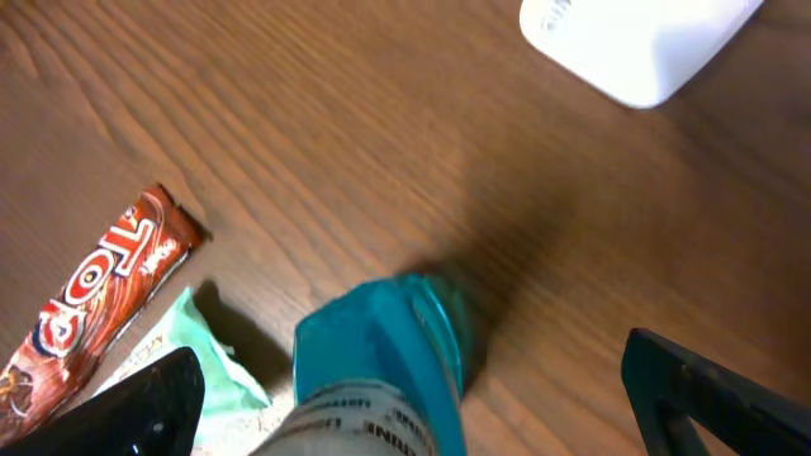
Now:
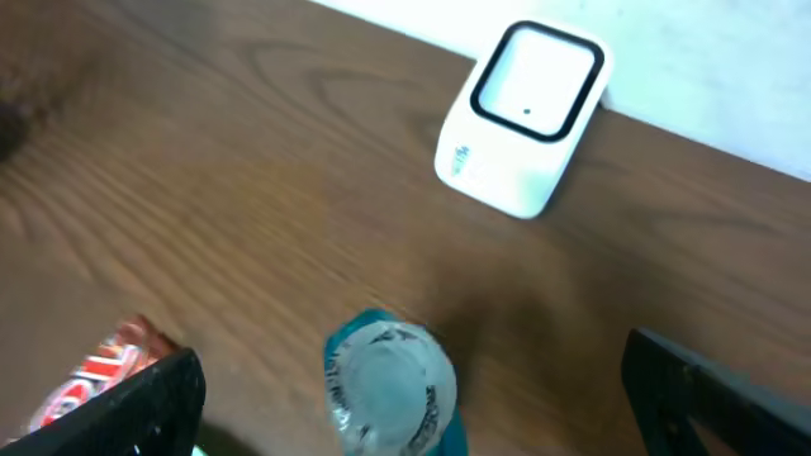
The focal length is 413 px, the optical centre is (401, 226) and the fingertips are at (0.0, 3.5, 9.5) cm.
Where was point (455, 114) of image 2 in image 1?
out of view
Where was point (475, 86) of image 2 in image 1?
out of view
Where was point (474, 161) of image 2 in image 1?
[579, 14]
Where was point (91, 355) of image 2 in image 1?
[113, 225]
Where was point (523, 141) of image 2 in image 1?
out of view
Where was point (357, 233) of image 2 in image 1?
[403, 107]
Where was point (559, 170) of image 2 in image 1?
[727, 32]
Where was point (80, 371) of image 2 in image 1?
[103, 241]
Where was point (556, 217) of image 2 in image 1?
[687, 106]
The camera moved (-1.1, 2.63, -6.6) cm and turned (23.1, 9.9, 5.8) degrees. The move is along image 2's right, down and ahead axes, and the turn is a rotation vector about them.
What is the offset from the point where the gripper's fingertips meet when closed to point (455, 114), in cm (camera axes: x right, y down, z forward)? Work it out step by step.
Same point in image 1: out of view, so can't triangulate
Estimated depth ≈ 28.4 cm
Right of the camera = (x − centre x) × depth ÷ focal length = (455 − 401) × 28.4 ÷ 413 = 3.7 cm
Down from the camera = (y − centre y) × depth ÷ focal length = (114 − 226) × 28.4 ÷ 413 = -7.7 cm
Offset = (right, down, depth) − fingertips = (3.7, -7.7, 28.4) − (0.0, 3.5, 9.5) = (3.7, -11.2, 18.9) cm
Between the fingers? no
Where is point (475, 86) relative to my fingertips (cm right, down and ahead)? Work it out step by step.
Same point in image 1: out of view, so can't triangulate
Estimated depth ≈ 29.0 cm
Right of the camera = (x − centre x) × depth ÷ focal length = (475 − 401) × 29.0 ÷ 413 = 5.2 cm
Down from the camera = (y − centre y) × depth ÷ focal length = (86 − 226) × 29.0 ÷ 413 = -9.8 cm
Offset = (right, down, depth) − fingertips = (5.2, -9.8, 29.0) − (0.0, 3.5, 9.5) = (5.2, -13.3, 19.5) cm
Between the fingers? no
